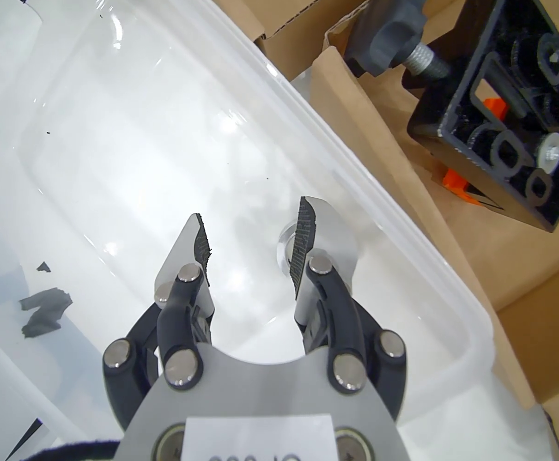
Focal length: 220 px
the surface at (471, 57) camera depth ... 0.062 meters
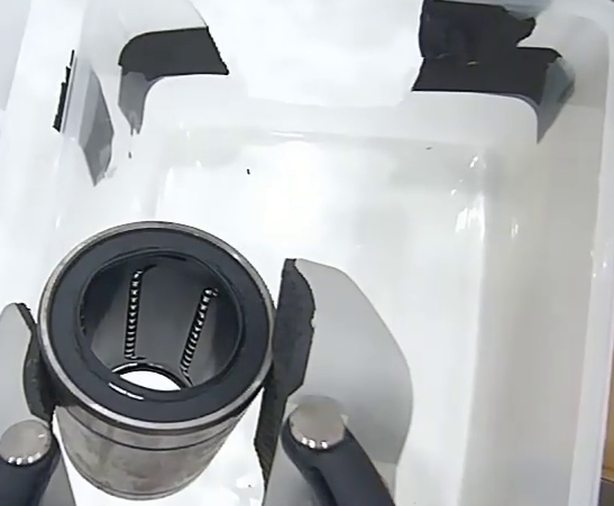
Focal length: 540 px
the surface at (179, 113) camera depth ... 0.302 meters
